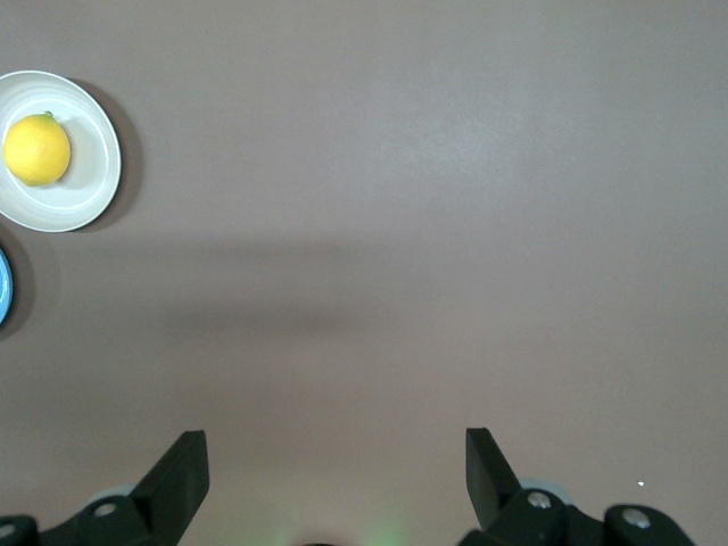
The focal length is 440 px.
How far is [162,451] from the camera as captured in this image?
656 mm

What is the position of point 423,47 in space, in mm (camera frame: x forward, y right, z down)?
(540, 70, -281)

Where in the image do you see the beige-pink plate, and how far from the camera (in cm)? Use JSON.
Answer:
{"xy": [92, 170], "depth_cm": 57.4}

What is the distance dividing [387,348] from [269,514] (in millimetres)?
327

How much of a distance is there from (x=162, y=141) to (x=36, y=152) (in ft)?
0.456

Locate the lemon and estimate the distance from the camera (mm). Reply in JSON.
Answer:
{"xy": [36, 150], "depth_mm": 519}

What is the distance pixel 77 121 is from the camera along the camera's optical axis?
1.849 ft

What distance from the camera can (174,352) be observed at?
0.628 meters

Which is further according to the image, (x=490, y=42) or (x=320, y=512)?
(x=320, y=512)

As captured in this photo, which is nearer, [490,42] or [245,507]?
[490,42]

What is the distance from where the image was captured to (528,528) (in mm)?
94

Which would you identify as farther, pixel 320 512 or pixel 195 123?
pixel 320 512

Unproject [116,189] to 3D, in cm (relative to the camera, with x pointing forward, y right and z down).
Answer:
(58.7, -33.6, -11.5)

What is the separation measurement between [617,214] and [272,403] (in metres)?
0.538

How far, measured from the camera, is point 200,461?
0.145 metres

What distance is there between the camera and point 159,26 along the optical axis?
0.545 metres

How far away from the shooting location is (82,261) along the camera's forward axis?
0.608 m

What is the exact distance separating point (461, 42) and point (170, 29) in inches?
14.30

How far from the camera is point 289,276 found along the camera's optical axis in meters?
0.602
